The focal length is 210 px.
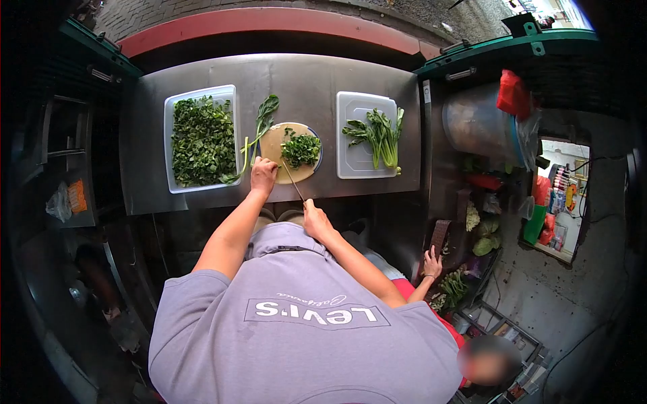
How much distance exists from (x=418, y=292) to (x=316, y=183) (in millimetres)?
650

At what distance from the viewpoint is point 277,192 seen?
78.0 centimetres

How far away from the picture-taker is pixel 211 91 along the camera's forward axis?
1.977 ft

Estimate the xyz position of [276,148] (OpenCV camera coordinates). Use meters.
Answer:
(-0.177, -0.191, 0.723)

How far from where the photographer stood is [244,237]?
458mm

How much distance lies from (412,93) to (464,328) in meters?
1.633

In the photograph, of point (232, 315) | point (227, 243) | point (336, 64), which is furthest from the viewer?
point (336, 64)

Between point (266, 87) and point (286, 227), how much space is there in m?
0.515

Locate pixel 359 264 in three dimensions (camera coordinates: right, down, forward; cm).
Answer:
(8.9, 16.6, 52.0)

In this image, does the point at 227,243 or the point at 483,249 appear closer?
the point at 227,243

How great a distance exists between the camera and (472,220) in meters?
0.957

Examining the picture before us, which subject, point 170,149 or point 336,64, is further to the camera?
point 336,64

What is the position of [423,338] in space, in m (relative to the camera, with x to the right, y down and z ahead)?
(0.147, 0.207, 0.235)

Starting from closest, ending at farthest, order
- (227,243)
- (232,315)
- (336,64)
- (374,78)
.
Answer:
(232,315), (227,243), (336,64), (374,78)

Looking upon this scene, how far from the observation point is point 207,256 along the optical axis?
33.1cm

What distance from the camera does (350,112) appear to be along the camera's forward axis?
76.5cm

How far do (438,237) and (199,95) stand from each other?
1.204 m

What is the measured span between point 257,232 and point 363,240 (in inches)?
49.67

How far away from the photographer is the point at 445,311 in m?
1.201

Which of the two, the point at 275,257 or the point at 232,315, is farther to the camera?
the point at 275,257

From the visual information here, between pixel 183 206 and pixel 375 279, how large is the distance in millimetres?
1493

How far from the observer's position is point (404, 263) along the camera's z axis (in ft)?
3.737

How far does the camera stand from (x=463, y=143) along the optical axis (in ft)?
2.682
